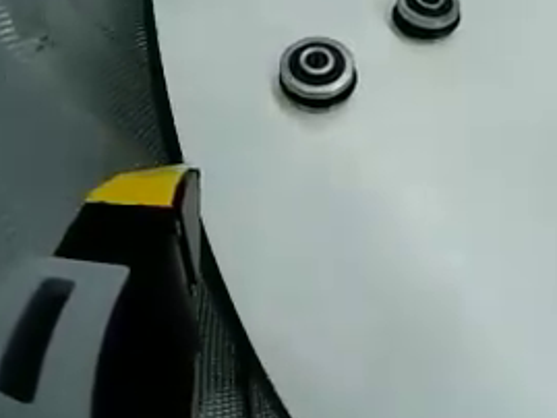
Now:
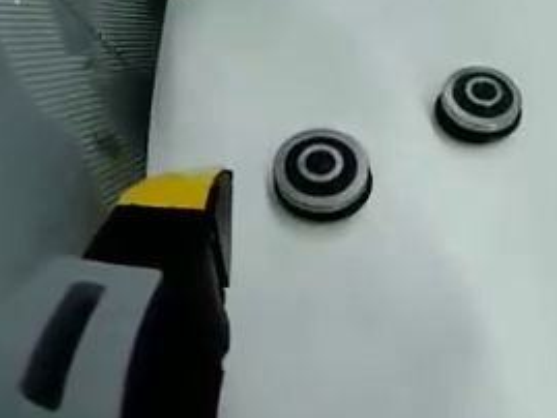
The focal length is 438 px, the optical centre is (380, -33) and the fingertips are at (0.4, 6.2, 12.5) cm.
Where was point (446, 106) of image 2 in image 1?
[401, 11]
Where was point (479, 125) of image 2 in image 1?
[429, 23]
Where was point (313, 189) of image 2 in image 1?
[313, 80]
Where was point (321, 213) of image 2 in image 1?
[320, 99]
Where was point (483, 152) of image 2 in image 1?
[435, 45]
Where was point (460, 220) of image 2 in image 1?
[426, 96]
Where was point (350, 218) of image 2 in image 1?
[343, 103]
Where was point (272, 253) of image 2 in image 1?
[286, 139]
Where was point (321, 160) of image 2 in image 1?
[317, 58]
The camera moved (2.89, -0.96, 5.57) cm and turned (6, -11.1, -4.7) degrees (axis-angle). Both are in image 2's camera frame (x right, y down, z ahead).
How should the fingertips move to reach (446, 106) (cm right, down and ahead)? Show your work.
Same point in image 1: (401, 11)
Lens distortion: too large to triangulate
Depth ≈ 20.6 cm
Right of the camera ≈ 3.2 cm
Down from the camera ≈ 6.8 cm
From the fingertips = (right, down, depth) - fingertips = (3.2, 6.8, 20.6) - (0.4, 6.2, 12.5) = (2.8, 0.6, 8.1) cm
If I closed now, would that point be between the fingertips? no
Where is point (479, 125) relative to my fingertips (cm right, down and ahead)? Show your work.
Same point in image 1: (429, 23)
Lens distortion: too large to triangulate
Depth ≈ 19.5 cm
Right of the camera ≈ 4.7 cm
Down from the camera ≈ 7.5 cm
From the fingertips = (right, down, depth) - fingertips = (4.7, 7.5, 19.5) - (0.4, 6.2, 12.5) = (4.3, 1.3, 7.0) cm
If I closed now, would that point be between the fingertips? no
